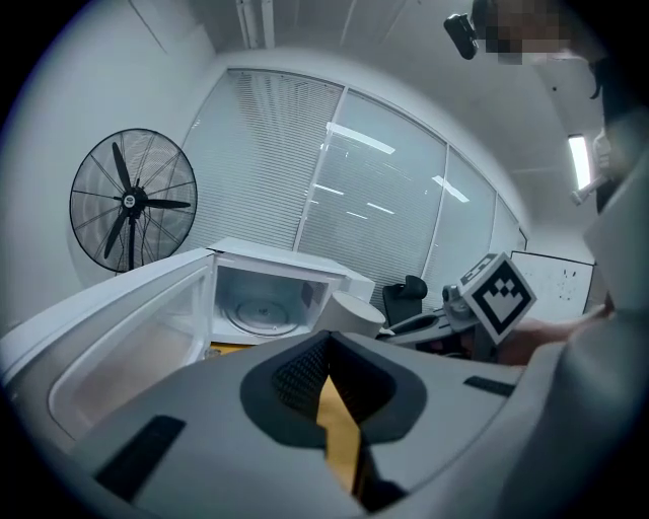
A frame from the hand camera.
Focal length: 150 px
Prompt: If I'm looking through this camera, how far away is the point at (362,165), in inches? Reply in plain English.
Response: About 39.1 inches.

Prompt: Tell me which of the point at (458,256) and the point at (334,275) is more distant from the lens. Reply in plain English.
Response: It's the point at (458,256).

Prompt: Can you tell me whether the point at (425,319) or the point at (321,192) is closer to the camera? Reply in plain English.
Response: Should be the point at (425,319).

